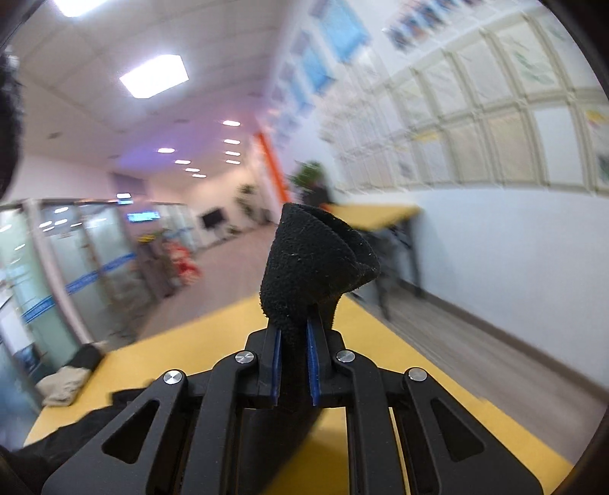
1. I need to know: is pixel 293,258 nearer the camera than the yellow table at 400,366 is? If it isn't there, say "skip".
yes
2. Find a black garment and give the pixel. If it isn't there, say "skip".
312,263
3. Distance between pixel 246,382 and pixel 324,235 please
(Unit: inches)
2.7 inches
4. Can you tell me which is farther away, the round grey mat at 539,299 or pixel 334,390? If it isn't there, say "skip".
skip
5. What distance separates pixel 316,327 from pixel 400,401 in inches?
1.9 inches
